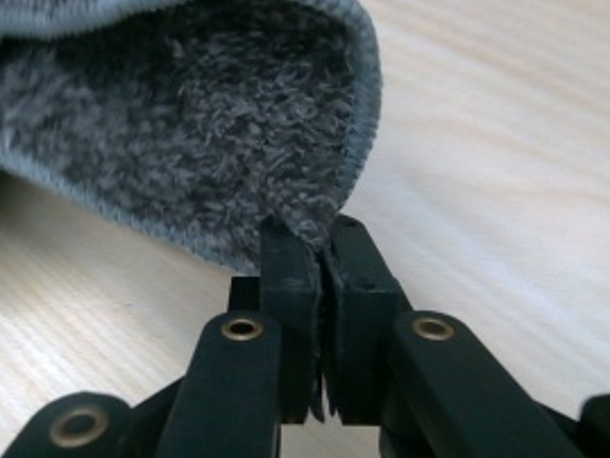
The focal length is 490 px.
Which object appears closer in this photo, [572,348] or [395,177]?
[572,348]

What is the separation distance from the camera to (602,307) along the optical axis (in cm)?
13.1

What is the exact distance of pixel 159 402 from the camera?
0.066 m

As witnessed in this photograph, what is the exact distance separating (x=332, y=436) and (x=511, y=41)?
0.136m

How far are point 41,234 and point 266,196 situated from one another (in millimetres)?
85

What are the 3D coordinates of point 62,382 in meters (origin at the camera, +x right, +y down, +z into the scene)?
(-0.063, 0.040, 0.124)

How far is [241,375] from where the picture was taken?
0.202 ft

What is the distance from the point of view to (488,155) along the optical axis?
5.88 inches

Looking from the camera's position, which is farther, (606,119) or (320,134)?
(606,119)

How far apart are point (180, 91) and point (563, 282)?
0.352ft

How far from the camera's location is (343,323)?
7.8cm

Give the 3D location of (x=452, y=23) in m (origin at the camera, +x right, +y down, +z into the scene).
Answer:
(0.050, -0.070, 0.171)

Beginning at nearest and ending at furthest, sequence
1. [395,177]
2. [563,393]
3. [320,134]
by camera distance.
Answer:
[320,134]
[563,393]
[395,177]

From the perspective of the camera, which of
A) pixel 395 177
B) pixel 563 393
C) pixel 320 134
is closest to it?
pixel 320 134

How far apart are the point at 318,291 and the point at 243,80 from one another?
0.043 m

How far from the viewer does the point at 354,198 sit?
0.474ft

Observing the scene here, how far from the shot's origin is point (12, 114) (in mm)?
102

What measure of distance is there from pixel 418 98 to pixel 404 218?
0.043m

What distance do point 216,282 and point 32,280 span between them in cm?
5.4

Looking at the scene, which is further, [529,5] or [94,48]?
[529,5]

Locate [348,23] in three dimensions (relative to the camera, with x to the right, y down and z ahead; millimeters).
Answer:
(7, -33, 79)

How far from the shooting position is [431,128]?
154 mm

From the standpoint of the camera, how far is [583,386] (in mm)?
123
